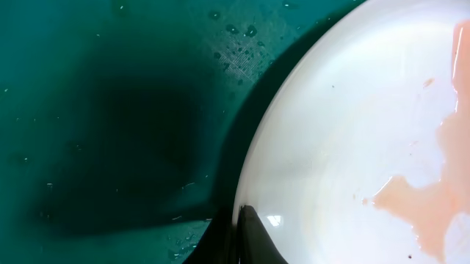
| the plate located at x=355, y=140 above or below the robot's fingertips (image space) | Above |
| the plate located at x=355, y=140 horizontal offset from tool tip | Right: 5 centimeters |
